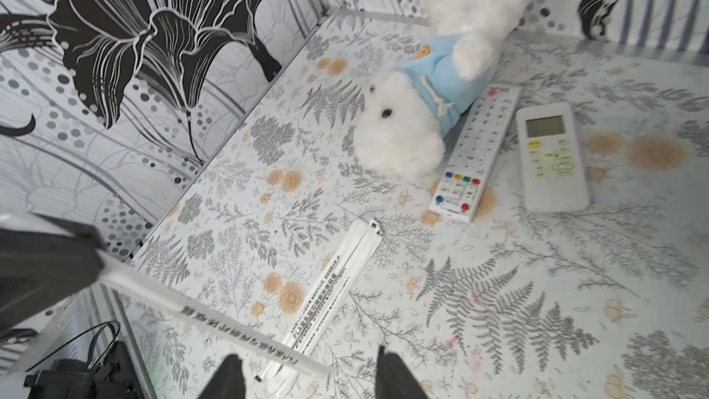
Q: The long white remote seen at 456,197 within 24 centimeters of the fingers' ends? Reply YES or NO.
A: NO
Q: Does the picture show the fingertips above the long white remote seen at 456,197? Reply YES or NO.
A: NO
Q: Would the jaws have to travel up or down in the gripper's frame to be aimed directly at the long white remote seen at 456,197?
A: down
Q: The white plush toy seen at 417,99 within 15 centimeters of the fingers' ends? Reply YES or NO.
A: NO
